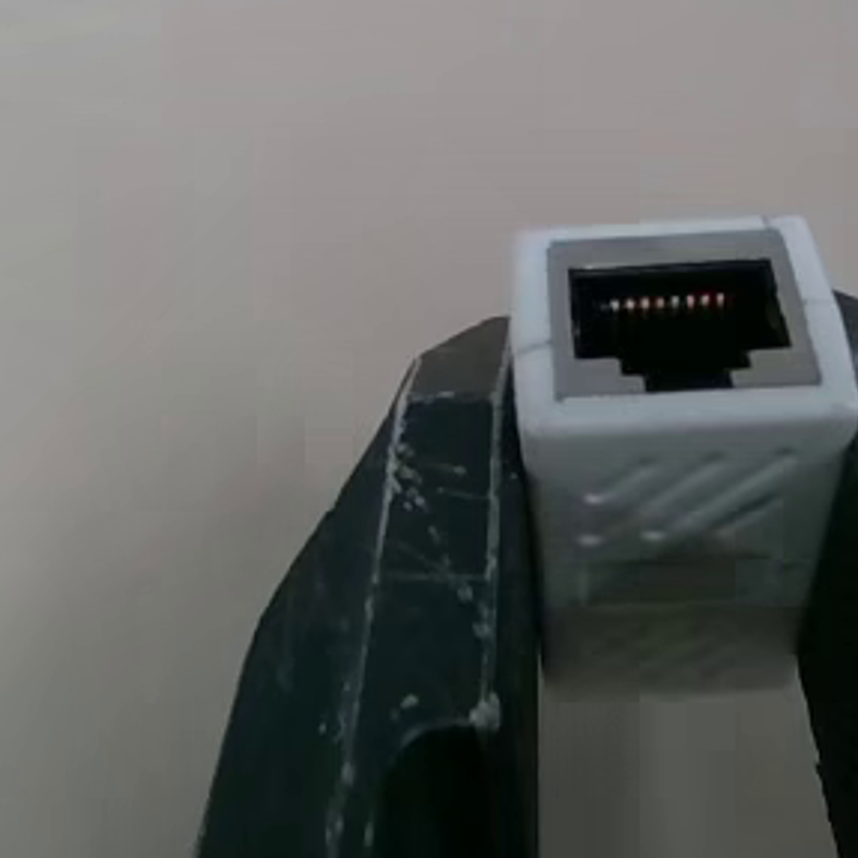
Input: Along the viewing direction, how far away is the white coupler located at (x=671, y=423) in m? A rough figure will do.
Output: The camera is 0.07 m from the white coupler located at (x=671, y=423).
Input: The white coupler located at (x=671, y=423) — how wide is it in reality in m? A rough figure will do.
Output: I'd estimate 0.02 m.
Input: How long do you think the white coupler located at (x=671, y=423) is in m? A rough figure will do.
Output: Approximately 0.03 m.
